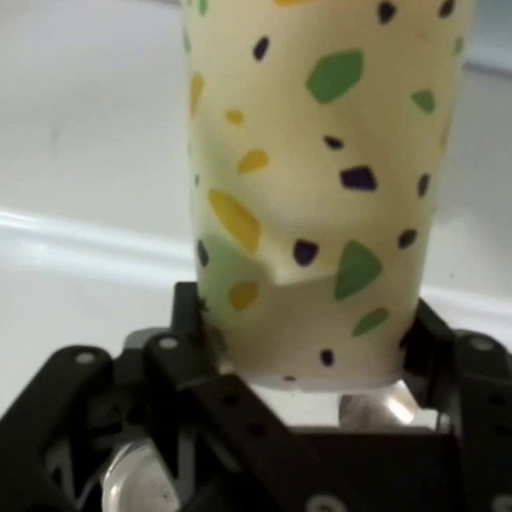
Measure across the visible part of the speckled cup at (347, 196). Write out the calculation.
Real span ≈ 6.3 cm
Opposite edges: (192, 196), (436, 196)
Apparent span = 436 − 192 = 244 px
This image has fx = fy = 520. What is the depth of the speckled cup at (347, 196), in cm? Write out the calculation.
Depth = focal length × real span / apparent span = 520 × 6.3 / 244 = 13.4 cm
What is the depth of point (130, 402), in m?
0.115
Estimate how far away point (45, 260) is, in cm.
24.6
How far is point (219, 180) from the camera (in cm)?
13.4
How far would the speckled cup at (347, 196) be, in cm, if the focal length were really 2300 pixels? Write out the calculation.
Depth = focal length × real span / apparent span = 2300 × 6.3 / 244 = 59.4 cm
